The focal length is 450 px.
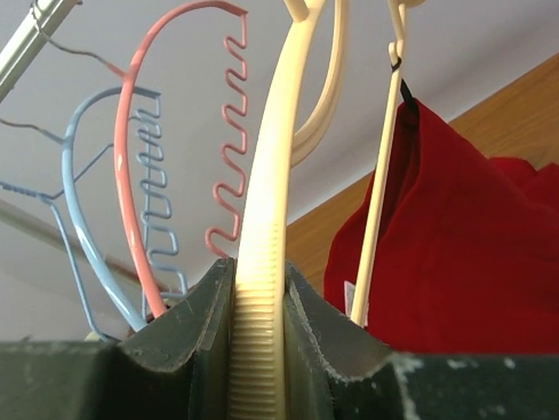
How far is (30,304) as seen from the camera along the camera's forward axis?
0.986 metres

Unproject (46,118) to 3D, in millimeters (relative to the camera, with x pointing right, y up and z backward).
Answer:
(-368, 144, -692)

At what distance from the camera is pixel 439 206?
1.233ft

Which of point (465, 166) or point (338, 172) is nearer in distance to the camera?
point (465, 166)

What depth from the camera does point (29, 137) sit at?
2.354 feet

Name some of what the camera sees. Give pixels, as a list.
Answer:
- cream hanger (263,220)

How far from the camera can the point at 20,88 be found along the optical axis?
0.649 meters

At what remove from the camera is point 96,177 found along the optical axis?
79.3cm

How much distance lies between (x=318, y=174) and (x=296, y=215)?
0.110 meters

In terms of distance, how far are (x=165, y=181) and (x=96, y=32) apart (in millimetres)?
267

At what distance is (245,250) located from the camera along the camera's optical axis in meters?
0.119

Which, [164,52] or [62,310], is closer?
[164,52]

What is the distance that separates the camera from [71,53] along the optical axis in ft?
2.016

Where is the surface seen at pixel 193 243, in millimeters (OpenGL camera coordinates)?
(-182, -70, -946)

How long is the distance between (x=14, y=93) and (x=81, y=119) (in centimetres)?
10.0

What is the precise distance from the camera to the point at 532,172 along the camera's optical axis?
1.904ft

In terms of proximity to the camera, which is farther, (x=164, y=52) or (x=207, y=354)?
(x=164, y=52)

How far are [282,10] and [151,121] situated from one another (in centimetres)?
25.5
